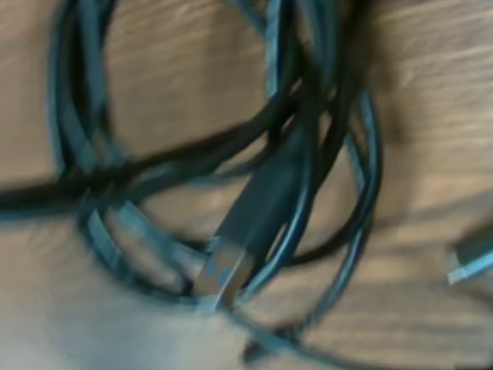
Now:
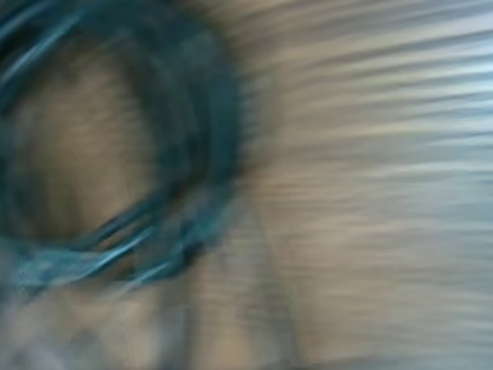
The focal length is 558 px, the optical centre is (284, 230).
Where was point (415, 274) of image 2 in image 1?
out of view
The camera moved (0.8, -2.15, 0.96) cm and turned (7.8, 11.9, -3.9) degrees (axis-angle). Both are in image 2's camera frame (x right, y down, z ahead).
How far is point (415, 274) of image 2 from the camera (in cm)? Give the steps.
Match in image 1: out of view, so can't triangulate
Estimated depth ≈ 13.5 cm
